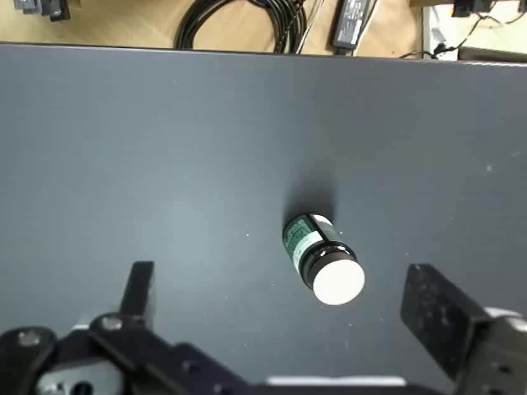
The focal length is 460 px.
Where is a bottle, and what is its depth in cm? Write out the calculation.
Pixel: (316, 247)
Endpoints: (300, 276), (343, 243)
Size in pixels = √((343 - 300)² + (276 - 243)²) = 54 px
Physical size ≈ 5.9 cm
Depth = focal length · physical size / size in pixels = 460 · 5.9 / 54 = 50.3 cm
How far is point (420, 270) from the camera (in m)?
0.152
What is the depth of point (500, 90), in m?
0.533
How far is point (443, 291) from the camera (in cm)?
13.7
